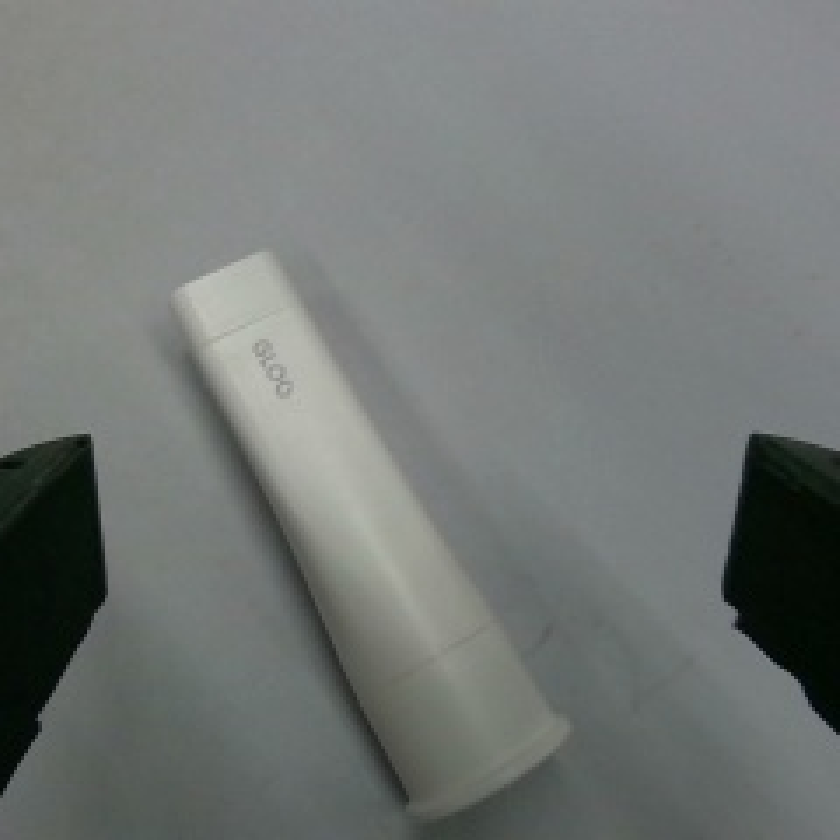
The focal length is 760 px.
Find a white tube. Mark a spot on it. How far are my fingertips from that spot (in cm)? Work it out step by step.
Where the fingertips would meet: at (408, 463), depth ≈ 11.2 cm
White tube: at (362, 526), depth ≈ 12.5 cm
Ahead = object depth - fingertip depth = 12.5 - 11.2 = 1.3 cm
Right of the fingertips ≈ -0.7 cm
Down from the fingertips ≈ 1.1 cm
Distance = sqrt(ahead^2 + right^2 + down^2) = sqrt(1.3^2 + (-0.7)^2 + 1.1^2) = 1.8 cm
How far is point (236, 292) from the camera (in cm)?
13.8
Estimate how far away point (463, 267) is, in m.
0.151
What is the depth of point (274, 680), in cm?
12.5
